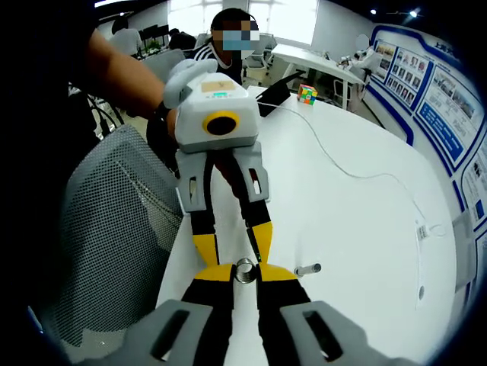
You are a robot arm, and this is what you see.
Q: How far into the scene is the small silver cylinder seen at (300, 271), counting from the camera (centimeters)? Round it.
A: 19 cm or so.
